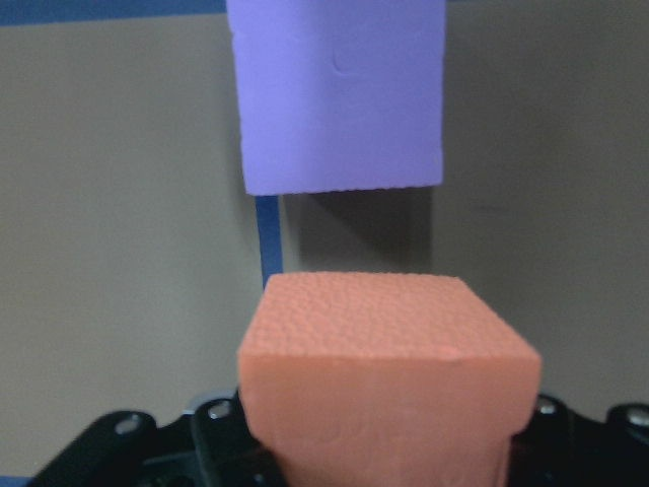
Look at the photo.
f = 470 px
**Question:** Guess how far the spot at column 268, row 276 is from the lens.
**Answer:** Looks like 21.9 centimeters.

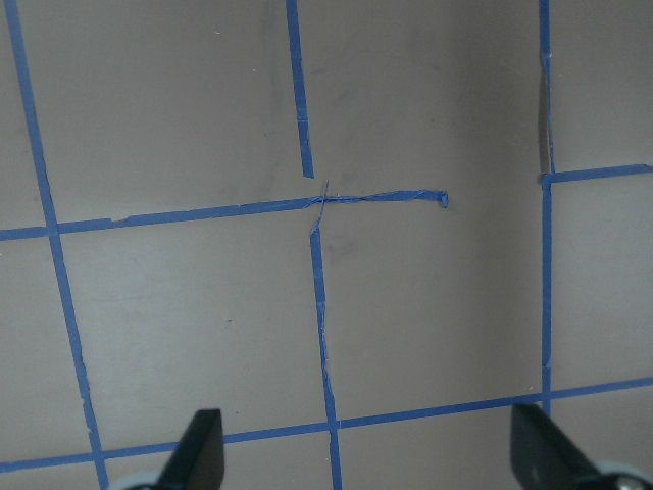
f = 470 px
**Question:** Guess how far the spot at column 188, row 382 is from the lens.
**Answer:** Looks like 48.3 centimeters.

